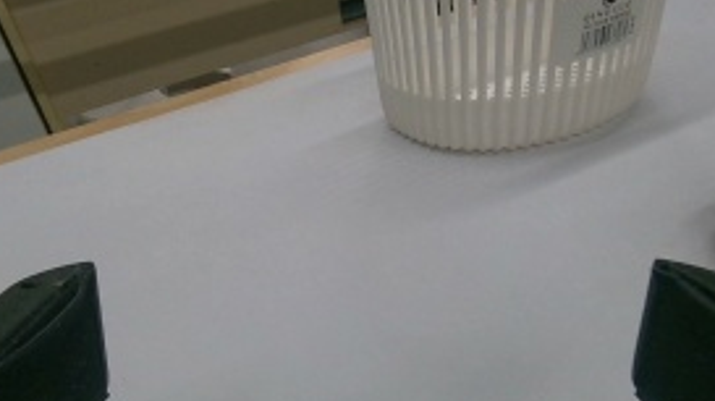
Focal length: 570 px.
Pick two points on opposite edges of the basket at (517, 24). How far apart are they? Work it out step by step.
Real size ≈ 13.9 cm
Opposite edges: (373, 43), (656, 43)
Apparent size = 656 - 373 = 283 px
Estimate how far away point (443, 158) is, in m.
0.298
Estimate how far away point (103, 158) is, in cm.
37.5
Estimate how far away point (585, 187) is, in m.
0.256
